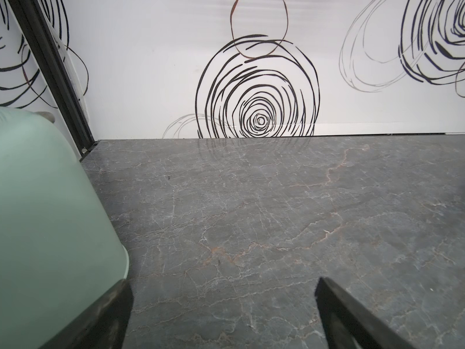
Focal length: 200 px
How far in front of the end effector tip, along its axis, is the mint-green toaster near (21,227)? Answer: ~2.3 centimetres
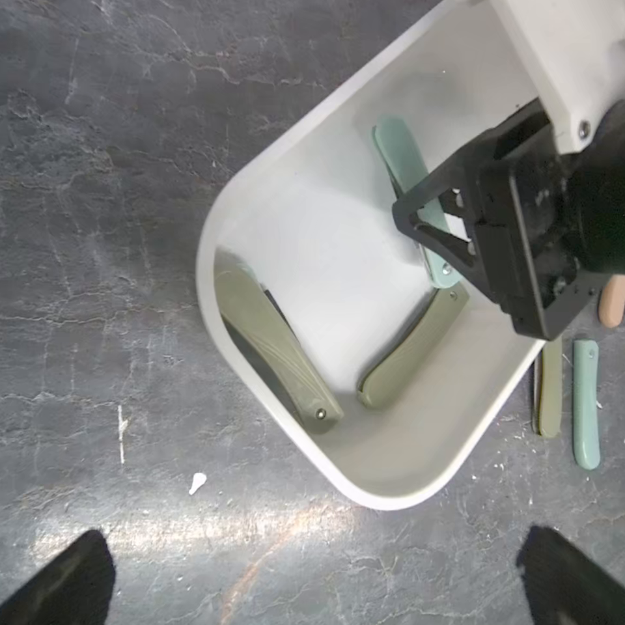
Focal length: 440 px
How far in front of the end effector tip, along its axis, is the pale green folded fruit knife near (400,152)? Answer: ~18.8 centimetres
